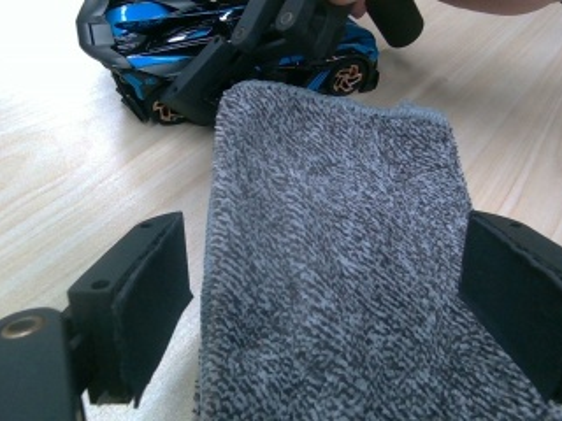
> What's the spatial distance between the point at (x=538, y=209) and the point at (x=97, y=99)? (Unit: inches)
Approx. 8.5 inches.
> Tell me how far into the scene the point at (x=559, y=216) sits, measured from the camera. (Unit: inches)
Approx. 6.8 inches.
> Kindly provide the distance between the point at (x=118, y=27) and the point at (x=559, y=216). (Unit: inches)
Approx. 8.7 inches.
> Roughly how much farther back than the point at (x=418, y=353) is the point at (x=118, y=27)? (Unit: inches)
Approx. 2.8 inches.
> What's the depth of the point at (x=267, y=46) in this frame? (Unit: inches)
Approx. 6.0 inches.
